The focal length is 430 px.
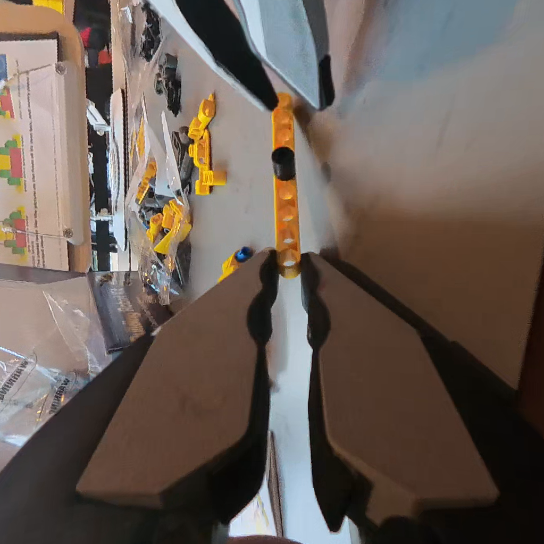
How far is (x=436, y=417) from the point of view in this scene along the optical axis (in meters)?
0.074

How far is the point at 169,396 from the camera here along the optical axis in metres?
0.080

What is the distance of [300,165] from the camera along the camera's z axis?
163 mm

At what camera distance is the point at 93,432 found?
0.074 metres

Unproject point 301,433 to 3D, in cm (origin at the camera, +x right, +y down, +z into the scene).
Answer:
(1.2, 6.5, 16.7)

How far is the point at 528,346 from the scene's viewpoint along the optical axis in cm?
8.1

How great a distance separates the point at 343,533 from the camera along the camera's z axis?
0.455 ft

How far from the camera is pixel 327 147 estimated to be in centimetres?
14.5

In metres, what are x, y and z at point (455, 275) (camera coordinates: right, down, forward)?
(0.043, 0.001, 0.097)

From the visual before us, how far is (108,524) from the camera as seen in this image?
0.060 meters

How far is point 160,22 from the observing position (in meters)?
0.352

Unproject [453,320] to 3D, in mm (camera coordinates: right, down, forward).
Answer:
(43, 12, 98)
